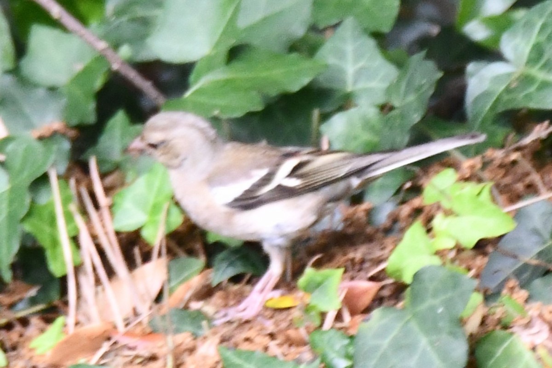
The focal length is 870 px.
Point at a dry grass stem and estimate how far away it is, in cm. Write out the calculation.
Position in the image: (66, 250)
Opposite edges: (53, 167), (72, 331)
Size in pixels = √((72 - 53)² + (331 - 167)²) = 165 px
Real size ≈ 6.6 cm
Depth = focal length × real size / size in pixels = 870 × 6.6 / 165 = 34.8 cm
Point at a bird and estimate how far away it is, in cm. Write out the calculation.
Position in the image: (264, 185)
Opposite edges: (129, 146), (482, 141)
Size in pixels = √((482 - 129)² + (146 - 141)²) = 353 px
Real size ≈ 14.8 cm
Depth = focal length × real size / size in pixels = 870 × 14.8 / 353 = 36.5 cm
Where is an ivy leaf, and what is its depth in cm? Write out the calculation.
Position in the image: (247, 83)
Opposite edges: (165, 107), (319, 61)
Size in pixels = √((319 - 165)² + (107 - 61)²) = 161 px
Real size ≈ 6.4 cm
Depth = focal length × real size / size in pixels = 870 × 6.4 / 161 = 34.6 cm
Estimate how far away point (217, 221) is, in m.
0.36
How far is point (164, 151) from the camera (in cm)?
37.8
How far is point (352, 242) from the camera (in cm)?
36.2
